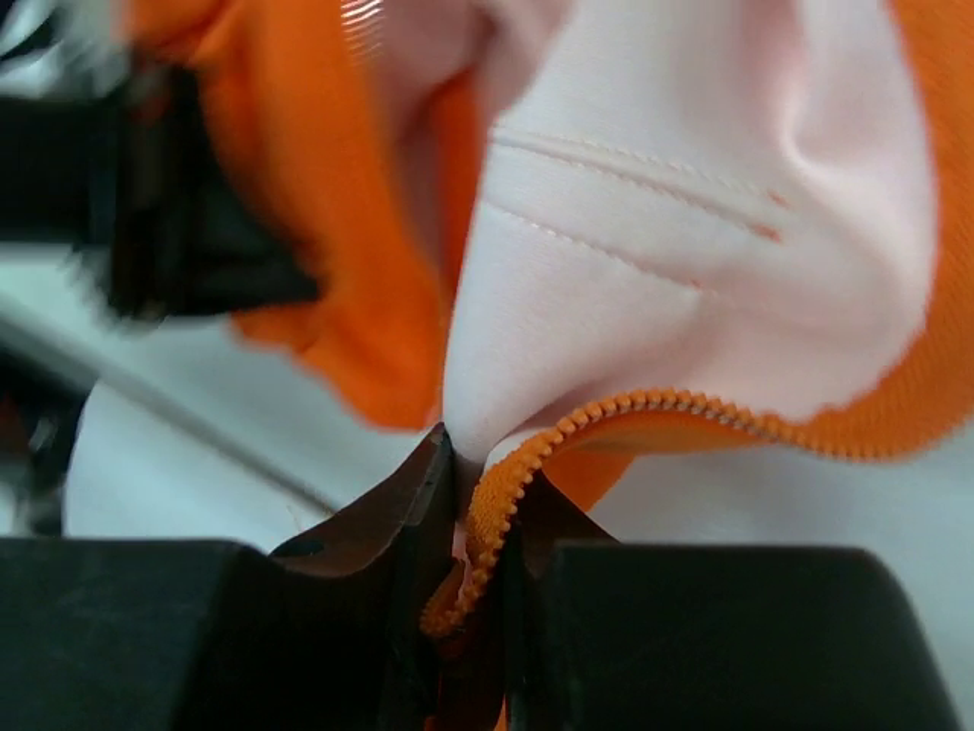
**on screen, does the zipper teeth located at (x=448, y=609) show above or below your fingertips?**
below

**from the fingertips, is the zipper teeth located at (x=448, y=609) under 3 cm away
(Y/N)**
N

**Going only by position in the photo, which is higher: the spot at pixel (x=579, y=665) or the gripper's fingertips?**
the gripper's fingertips

